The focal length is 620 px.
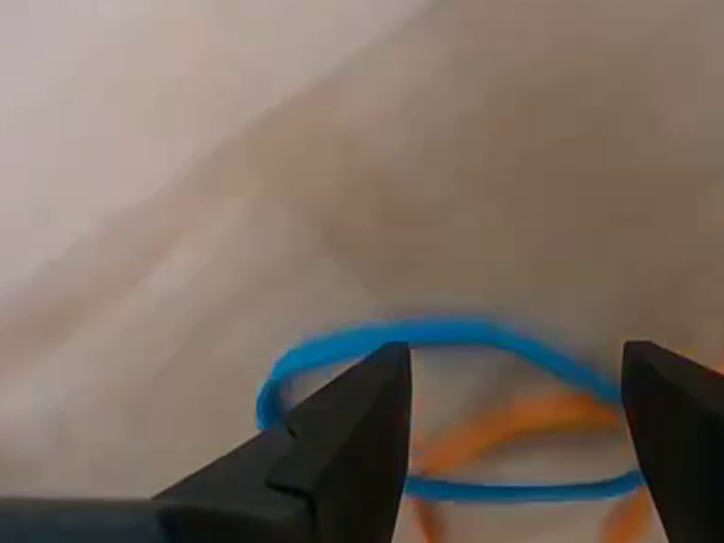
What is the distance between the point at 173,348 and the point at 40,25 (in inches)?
2.30

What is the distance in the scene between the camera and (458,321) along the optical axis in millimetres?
110

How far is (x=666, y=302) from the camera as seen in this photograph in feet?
0.33

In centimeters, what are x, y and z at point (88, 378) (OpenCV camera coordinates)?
(-5.3, 2.1, 13.2)

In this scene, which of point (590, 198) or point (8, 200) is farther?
point (8, 200)

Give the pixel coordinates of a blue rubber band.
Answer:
[439, 331]

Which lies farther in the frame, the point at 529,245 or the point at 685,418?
the point at 529,245

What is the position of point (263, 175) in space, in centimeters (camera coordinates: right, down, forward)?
(-1.6, -1.6, 10.6)

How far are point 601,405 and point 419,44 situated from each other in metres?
0.07

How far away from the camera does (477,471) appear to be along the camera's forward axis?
0.402 feet

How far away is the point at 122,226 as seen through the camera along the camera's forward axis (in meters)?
0.12

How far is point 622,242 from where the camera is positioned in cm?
9.8

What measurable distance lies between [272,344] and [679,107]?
0.08 metres

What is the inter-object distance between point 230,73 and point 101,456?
0.09 m

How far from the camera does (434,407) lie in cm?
11.8

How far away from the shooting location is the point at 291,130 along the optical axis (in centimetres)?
10.2

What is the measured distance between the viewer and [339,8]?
0.09 metres
